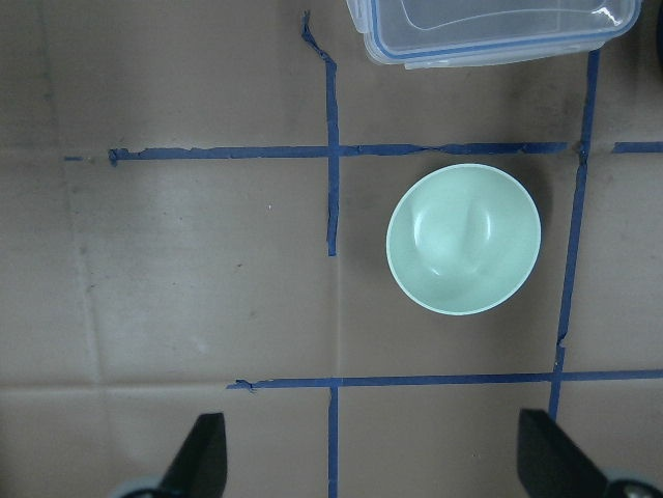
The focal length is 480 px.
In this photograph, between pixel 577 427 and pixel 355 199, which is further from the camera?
pixel 577 427

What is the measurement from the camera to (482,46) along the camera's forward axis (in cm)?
35.3

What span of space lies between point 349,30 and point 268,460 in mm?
444

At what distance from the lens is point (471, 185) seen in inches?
17.27

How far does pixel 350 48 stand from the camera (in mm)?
424

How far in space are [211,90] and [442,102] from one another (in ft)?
0.69

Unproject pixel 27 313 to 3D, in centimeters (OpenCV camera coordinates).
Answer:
(-30.9, 6.8, 47.5)

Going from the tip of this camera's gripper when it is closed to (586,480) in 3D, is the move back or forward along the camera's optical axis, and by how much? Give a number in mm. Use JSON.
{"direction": "back", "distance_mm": 50}

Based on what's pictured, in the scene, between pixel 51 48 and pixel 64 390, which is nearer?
pixel 51 48

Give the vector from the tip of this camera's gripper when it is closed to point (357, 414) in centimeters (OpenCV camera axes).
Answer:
(1.1, 12.1, 35.3)

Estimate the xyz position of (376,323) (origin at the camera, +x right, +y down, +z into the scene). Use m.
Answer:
(0.039, 0.079, 0.488)

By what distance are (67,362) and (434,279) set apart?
0.38 m

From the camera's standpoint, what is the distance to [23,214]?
0.45 meters

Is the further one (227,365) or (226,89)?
(227,365)

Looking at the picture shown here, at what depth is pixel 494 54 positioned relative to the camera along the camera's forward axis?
35.8cm

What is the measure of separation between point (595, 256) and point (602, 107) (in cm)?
14.4

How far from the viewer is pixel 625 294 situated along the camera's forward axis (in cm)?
48.8

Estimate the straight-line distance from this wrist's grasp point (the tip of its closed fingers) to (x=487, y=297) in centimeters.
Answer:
30.7

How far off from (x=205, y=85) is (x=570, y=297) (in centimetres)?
40.9

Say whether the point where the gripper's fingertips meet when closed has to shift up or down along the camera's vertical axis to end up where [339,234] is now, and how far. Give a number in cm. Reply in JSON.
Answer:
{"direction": "up", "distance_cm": 7.0}

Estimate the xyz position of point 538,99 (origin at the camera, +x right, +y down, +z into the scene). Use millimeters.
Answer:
(184, -135, 439)

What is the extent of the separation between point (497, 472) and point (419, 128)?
0.39m

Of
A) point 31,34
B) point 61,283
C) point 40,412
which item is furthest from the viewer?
point 40,412

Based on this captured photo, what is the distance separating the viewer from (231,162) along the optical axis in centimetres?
44.5

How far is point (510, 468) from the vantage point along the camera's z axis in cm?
53.5

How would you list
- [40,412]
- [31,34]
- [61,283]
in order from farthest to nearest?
1. [40,412]
2. [61,283]
3. [31,34]

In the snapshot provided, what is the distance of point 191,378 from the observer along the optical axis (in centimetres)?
49.7
